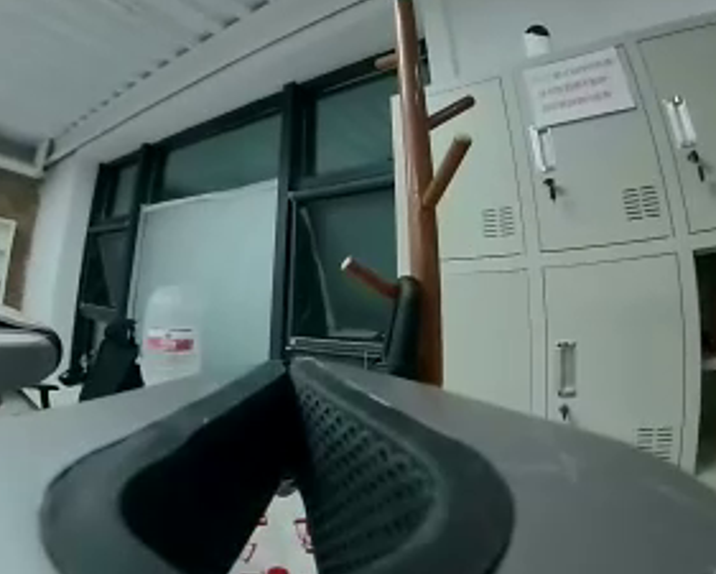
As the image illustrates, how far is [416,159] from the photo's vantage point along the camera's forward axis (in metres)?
0.43

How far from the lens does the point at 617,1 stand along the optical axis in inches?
40.21

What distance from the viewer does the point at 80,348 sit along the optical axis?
10.753 ft

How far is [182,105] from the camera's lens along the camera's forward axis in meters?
2.31

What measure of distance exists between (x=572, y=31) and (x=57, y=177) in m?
4.64

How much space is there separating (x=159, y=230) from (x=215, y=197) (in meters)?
0.69

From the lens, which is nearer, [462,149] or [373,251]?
[462,149]

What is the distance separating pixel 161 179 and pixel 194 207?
0.69 meters

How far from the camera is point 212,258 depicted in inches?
96.00

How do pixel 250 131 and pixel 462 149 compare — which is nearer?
pixel 462 149

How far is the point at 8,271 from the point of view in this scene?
10.730 ft

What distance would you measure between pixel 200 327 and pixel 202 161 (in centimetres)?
151.8

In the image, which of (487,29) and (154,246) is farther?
(154,246)

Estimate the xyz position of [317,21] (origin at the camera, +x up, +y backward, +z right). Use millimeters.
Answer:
(1328, -1631, -171)

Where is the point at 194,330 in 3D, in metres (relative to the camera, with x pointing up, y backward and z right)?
(-0.222, -1.685, -0.726)

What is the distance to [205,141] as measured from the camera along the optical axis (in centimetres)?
265.1

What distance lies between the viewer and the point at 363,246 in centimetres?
195.5
